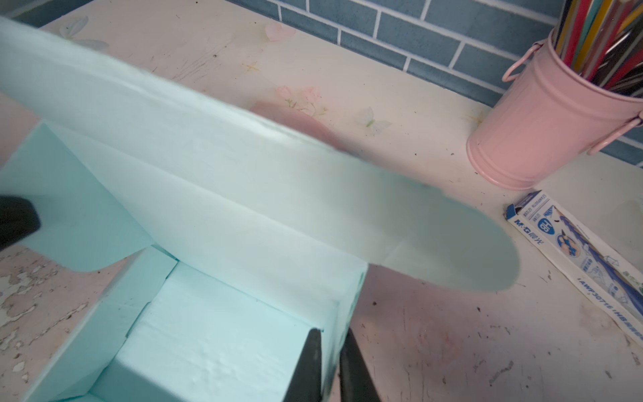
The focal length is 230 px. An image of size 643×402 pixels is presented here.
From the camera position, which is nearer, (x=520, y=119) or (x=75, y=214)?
(x=75, y=214)

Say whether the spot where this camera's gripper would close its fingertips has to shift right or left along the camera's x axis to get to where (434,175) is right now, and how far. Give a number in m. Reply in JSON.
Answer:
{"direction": "right", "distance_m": 0.129}

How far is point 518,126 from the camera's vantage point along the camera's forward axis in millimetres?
217

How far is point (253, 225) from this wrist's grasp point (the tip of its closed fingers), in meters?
0.053

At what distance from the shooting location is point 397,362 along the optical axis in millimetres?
187

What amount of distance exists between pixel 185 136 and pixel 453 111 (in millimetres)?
352

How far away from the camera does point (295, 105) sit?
0.309 meters

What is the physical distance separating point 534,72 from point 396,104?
14.8cm

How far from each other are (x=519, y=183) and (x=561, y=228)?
0.183 ft

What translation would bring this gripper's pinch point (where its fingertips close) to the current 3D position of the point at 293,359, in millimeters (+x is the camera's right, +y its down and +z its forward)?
(-26, 64, 91)

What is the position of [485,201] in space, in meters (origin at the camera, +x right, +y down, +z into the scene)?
(0.179, -0.010, 0.256)

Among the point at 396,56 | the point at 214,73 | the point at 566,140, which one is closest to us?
the point at 566,140

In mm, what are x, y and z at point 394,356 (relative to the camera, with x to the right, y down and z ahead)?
(56, 114, 189)

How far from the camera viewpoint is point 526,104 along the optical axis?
20.6 cm

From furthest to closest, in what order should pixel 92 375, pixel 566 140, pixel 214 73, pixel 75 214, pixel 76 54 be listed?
pixel 214 73 > pixel 566 140 > pixel 92 375 > pixel 75 214 > pixel 76 54

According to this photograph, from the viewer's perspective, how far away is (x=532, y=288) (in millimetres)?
218

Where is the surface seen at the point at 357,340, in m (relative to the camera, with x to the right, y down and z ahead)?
(0.026, 0.103, 0.192)

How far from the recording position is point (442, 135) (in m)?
0.297

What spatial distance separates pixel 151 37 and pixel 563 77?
52.1 cm

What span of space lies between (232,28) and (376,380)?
0.498 meters

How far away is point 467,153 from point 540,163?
7.3cm

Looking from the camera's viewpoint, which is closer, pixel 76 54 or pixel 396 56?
pixel 76 54

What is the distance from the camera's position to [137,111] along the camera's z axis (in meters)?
0.062

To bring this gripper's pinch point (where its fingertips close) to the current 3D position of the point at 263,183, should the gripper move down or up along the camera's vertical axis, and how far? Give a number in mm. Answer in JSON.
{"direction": "up", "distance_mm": 58}

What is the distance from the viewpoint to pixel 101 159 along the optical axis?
9.7cm

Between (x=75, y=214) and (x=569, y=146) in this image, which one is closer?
(x=75, y=214)

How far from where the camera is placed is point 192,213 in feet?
0.362
